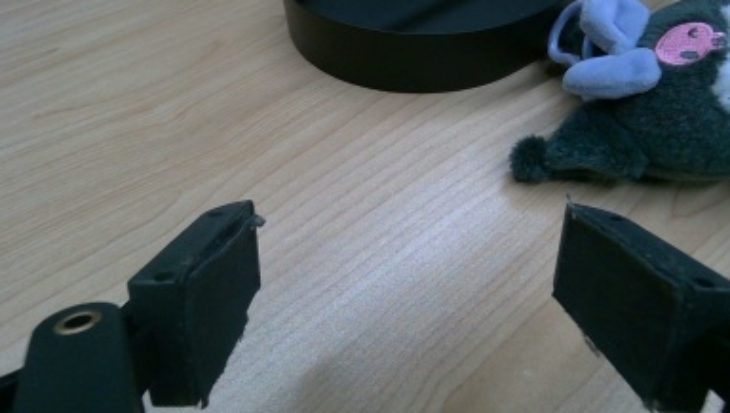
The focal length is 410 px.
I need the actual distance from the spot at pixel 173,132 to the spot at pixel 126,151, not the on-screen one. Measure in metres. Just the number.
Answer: 0.022
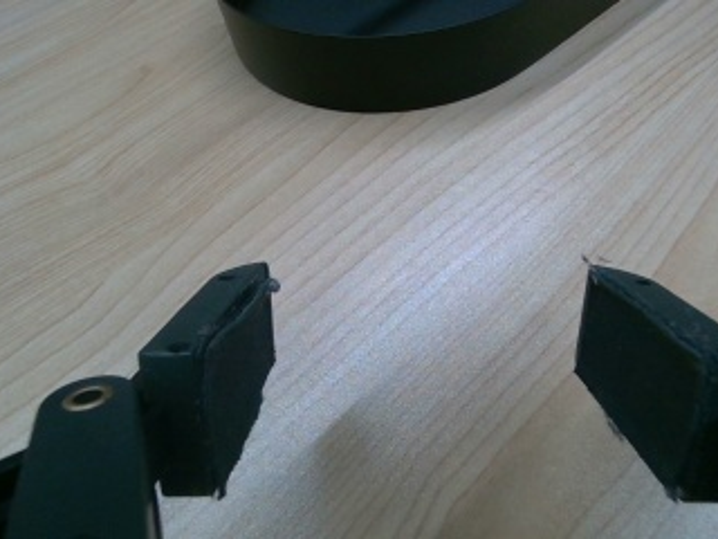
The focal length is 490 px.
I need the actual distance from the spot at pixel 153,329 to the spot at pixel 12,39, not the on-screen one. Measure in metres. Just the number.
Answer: 0.204
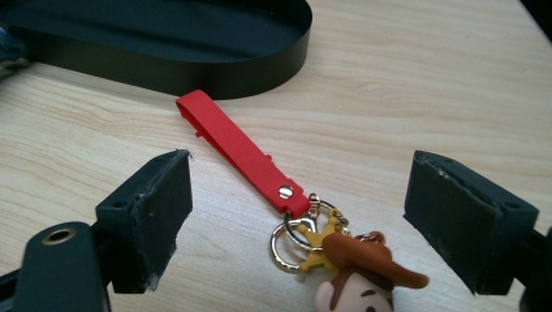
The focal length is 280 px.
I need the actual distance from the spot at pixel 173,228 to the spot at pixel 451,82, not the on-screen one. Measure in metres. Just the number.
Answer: 0.239
